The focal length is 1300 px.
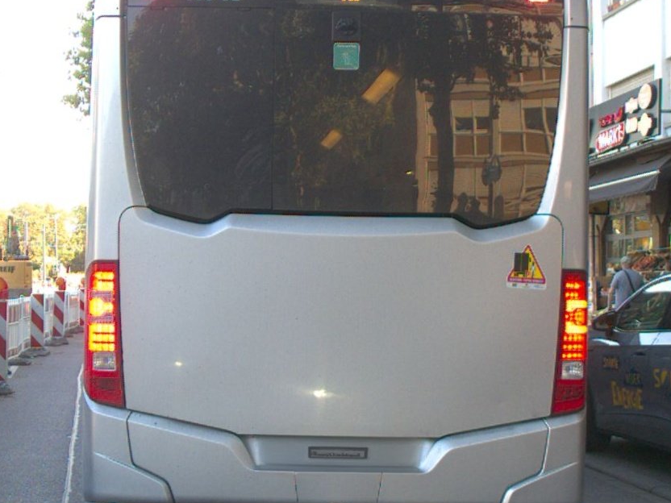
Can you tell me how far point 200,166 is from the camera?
6.28 m

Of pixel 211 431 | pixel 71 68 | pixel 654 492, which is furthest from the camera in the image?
pixel 71 68

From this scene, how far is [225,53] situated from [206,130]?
0.36 meters

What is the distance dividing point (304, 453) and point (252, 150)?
1412mm

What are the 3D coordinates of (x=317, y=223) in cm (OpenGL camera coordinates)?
(-9, 13, -625)

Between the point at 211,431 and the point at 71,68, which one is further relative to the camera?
the point at 71,68

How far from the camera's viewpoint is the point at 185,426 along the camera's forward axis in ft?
20.4

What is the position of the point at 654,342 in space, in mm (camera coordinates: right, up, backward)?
(2501, -686, -10519)

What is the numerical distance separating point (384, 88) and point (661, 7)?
22280mm

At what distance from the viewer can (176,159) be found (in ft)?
20.5

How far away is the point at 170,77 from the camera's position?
633 centimetres

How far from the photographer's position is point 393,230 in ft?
20.8

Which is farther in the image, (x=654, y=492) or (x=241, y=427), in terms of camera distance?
(x=654, y=492)

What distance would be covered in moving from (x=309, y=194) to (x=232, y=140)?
1.47ft

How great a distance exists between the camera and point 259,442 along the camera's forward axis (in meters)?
6.27

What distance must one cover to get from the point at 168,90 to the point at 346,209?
1.02 meters

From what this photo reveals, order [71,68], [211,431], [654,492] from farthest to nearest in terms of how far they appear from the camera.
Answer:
[71,68] > [654,492] > [211,431]

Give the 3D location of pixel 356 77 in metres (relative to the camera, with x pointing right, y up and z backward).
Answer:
(0.10, 0.80, -6.31)

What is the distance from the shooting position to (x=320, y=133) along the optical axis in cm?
632

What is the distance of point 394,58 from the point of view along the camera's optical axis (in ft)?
20.7

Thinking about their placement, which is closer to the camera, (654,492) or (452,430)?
(452,430)

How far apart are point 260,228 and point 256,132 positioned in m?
0.44

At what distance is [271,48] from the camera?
628cm
